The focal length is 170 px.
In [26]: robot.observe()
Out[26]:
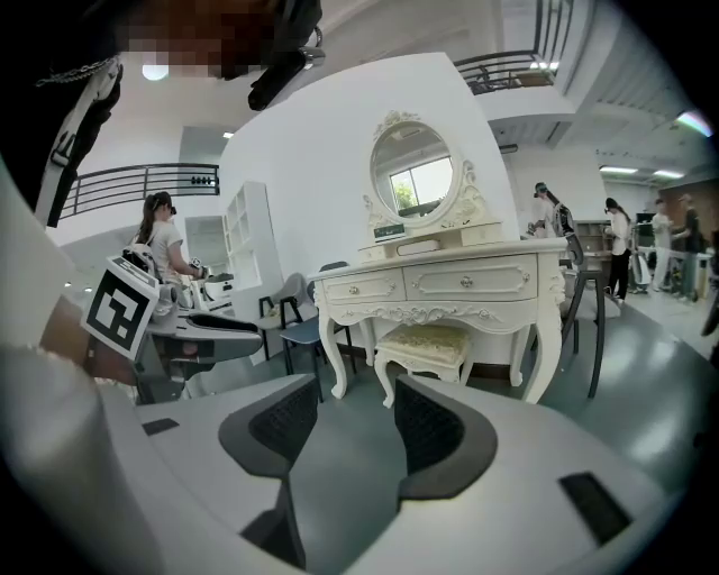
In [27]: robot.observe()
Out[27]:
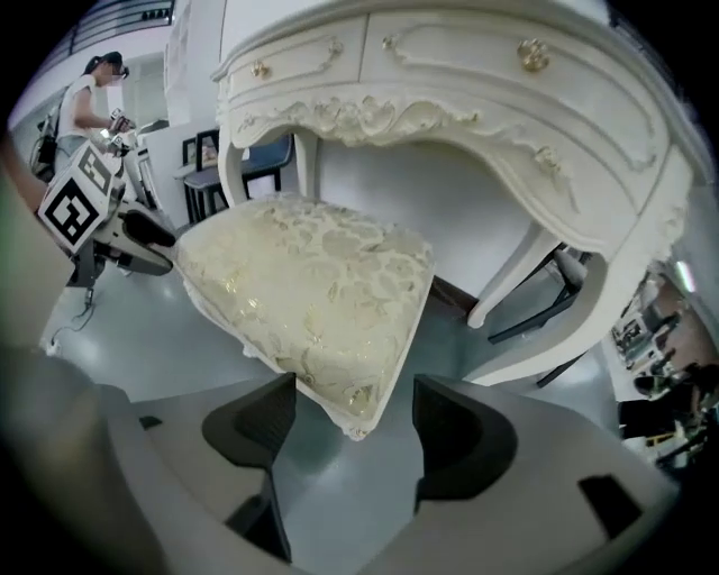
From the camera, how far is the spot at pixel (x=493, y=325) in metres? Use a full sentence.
The z-distance from the camera to the spot at pixel (x=493, y=325) is 0.561 m.
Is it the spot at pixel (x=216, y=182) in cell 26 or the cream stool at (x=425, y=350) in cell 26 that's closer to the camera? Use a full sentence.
In the comparison between the spot at pixel (x=216, y=182) in cell 26 and the cream stool at (x=425, y=350) in cell 26, the closer to the camera is the cream stool at (x=425, y=350) in cell 26.
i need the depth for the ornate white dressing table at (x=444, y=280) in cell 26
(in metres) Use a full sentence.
The ornate white dressing table at (x=444, y=280) in cell 26 is at a depth of 0.442 m.
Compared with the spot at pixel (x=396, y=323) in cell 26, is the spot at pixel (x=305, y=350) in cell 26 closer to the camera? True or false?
false
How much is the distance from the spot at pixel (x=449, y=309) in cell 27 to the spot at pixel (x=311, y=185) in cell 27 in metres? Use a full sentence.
From the spot at pixel (x=449, y=309) in cell 27 to the spot at pixel (x=311, y=185) in cell 27 it is 0.811 m.
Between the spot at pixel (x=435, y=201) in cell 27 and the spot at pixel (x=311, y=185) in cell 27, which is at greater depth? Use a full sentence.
Between the spot at pixel (x=435, y=201) in cell 27 and the spot at pixel (x=311, y=185) in cell 27, the more distant from the lens is the spot at pixel (x=311, y=185) in cell 27.
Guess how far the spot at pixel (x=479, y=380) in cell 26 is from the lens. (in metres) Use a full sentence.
The range from the camera to the spot at pixel (x=479, y=380) in cell 26 is 0.719 m.
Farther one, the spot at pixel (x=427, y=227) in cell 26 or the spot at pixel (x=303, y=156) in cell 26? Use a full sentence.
Between the spot at pixel (x=427, y=227) in cell 26 and the spot at pixel (x=303, y=156) in cell 26, the object deeper in the scene is the spot at pixel (x=303, y=156) in cell 26.
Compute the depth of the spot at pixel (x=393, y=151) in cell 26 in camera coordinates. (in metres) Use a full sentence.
From where the picture was taken, the spot at pixel (x=393, y=151) in cell 26 is about 0.747 m away.
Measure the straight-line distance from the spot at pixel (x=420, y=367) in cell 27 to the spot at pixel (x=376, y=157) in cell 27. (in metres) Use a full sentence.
The real-world distance between the spot at pixel (x=420, y=367) in cell 27 and the spot at pixel (x=376, y=157) in cell 27 is approximately 0.761 m.
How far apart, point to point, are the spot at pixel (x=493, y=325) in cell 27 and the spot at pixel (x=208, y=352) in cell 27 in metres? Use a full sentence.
Between the spot at pixel (x=493, y=325) in cell 27 and the spot at pixel (x=208, y=352) in cell 27, the distance is 0.994 m.
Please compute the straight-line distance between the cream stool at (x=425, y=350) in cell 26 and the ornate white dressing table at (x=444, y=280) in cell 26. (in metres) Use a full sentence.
The Euclidean distance from the cream stool at (x=425, y=350) in cell 26 to the ornate white dressing table at (x=444, y=280) in cell 26 measures 0.255 m.
